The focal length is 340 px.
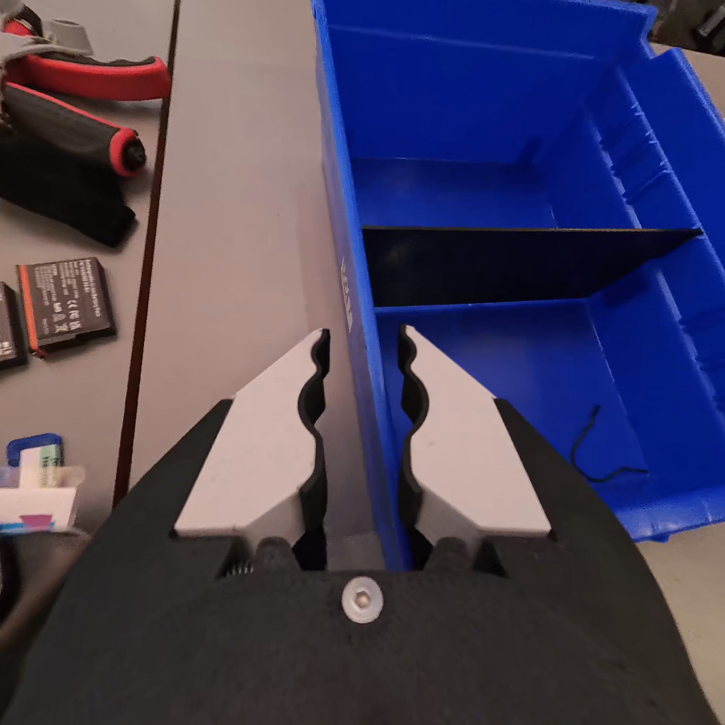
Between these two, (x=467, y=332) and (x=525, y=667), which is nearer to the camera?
(x=525, y=667)

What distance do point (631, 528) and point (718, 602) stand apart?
140mm

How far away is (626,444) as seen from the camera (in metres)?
0.218

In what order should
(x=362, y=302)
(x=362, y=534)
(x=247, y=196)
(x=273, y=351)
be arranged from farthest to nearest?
(x=247, y=196) → (x=273, y=351) → (x=362, y=534) → (x=362, y=302)

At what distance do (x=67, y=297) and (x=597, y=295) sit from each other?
13.39 inches

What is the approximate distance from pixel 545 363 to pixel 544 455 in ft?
0.572

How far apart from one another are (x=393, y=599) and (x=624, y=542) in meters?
0.044

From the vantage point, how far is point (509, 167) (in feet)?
0.916

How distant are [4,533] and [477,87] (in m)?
0.343

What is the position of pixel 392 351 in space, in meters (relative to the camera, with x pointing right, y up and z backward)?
(0.019, 0.007, -0.210)

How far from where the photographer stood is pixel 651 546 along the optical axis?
0.679ft

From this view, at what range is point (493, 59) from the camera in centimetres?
20.9

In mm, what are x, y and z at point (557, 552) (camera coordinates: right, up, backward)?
(34, -33, -58)

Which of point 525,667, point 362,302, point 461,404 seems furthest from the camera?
point 362,302

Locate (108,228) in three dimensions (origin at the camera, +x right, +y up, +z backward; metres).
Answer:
(-0.159, 0.084, -0.214)

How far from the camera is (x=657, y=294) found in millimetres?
202

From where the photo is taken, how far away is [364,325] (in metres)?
0.114

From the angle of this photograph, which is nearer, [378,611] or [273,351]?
[378,611]

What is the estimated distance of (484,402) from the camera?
9.2 centimetres

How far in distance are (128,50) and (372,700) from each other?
419 mm

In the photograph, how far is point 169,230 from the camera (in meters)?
0.217

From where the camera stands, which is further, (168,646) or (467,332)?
(467,332)

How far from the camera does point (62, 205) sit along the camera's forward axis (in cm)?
20.5
